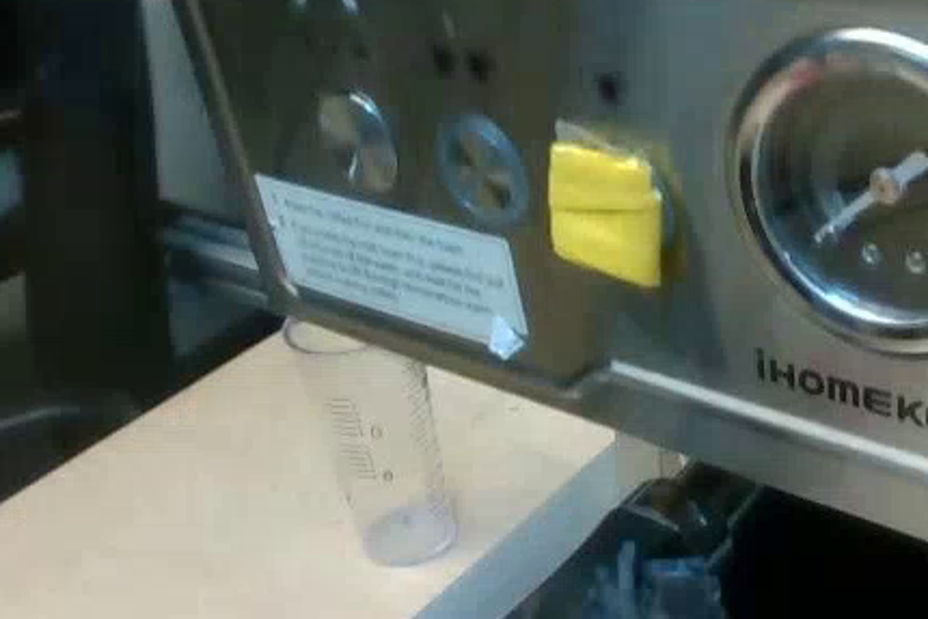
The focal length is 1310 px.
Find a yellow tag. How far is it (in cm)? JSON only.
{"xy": [603, 210], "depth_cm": 19.5}
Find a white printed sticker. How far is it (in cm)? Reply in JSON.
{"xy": [391, 264], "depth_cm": 23.7}
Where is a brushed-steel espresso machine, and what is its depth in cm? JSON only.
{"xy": [672, 39], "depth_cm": 17.6}
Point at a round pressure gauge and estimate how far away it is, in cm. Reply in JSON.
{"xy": [883, 186], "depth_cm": 16.7}
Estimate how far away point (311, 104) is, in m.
0.228
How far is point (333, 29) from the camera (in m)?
0.215
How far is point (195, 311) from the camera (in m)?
0.761
